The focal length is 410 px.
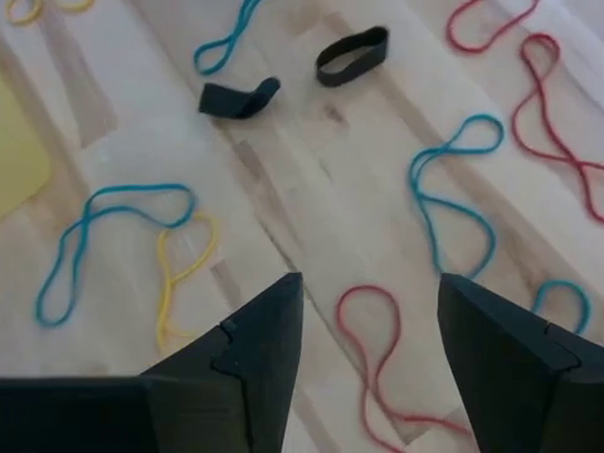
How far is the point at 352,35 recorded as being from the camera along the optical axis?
27.6 centimetres

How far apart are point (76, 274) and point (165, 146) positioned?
0.105 meters

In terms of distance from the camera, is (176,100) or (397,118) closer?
(397,118)

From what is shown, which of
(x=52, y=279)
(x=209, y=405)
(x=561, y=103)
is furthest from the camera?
(x=52, y=279)

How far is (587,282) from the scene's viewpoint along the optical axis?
0.233 metres

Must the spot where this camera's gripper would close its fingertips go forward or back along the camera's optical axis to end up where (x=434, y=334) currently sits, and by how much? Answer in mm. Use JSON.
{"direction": "forward", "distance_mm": 134}

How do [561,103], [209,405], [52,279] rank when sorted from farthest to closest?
1. [52,279]
2. [561,103]
3. [209,405]

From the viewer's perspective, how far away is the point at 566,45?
0.878 feet

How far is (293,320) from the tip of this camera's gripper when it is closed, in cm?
2.8

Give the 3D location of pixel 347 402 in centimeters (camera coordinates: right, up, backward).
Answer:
(2.8, -10.4, -24.1)

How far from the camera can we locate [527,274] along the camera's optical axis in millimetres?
240

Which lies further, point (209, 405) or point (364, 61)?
point (364, 61)

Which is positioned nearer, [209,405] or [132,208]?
[209,405]

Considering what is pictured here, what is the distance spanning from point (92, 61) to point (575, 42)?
355 millimetres

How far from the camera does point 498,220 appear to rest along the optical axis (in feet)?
0.819

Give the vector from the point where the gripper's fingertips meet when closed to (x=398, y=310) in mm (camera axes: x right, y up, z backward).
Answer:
(39, -33, -140)

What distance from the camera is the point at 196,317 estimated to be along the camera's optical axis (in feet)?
0.879

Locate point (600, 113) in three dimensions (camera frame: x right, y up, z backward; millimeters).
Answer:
(198, 75, -253)

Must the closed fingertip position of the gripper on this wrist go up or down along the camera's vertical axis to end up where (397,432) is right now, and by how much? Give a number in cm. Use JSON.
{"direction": "down", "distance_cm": 10.1}

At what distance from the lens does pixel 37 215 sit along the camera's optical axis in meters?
0.304

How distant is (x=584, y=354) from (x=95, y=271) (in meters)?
0.291

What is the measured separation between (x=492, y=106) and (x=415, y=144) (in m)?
0.059

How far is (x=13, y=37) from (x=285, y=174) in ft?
0.835

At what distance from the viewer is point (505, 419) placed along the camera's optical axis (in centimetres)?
7.1

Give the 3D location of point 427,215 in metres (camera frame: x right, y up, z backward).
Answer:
(0.081, 0.007, -0.258)

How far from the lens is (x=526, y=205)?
0.816 feet

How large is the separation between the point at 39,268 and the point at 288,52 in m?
0.230
